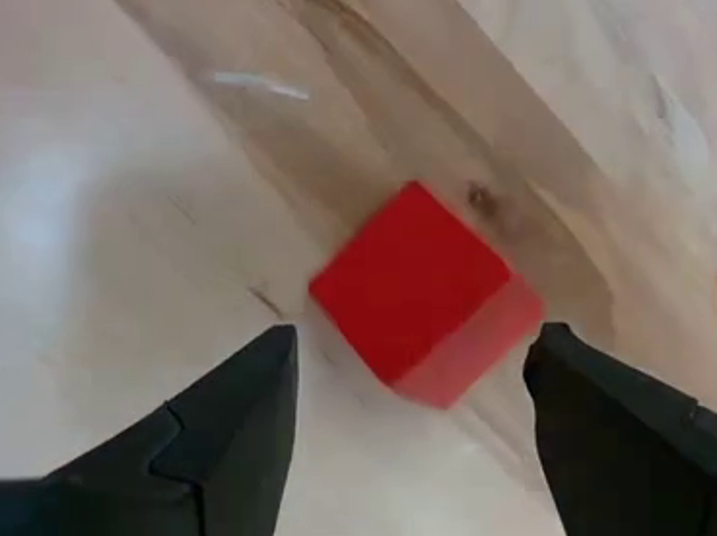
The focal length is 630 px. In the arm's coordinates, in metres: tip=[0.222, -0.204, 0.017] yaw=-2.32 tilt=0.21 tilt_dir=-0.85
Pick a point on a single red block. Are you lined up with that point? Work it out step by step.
Single red block: pixel (424, 296)
Spot straight below the gripper: (421, 338)
Gap right in the image ≈ 0.001 m
Gap up in the image ≈ 0.008 m
Image right, in the arm's axes = (cos(yaw), sin(yaw)) = (cos(-2.32), sin(-2.32)) = (-0.681, -0.732)
Image up, in the arm's axes = (-sin(yaw), cos(yaw)) = (0.732, -0.681)
Move = gap right × image right + gap up × image up = 0.001 × (-0.681, -0.732) + 0.008 × (0.732, -0.681) = (0.005, -0.006) m
Goal = tip + move = (0.222, -0.204) + (0.005, -0.006) = (0.227, -0.210) m
Length of the move = √(0.005² + (-0.006)²) = 0.008 m
Lined up (within 0.02 m)? 0.008 < 0.02, so yes
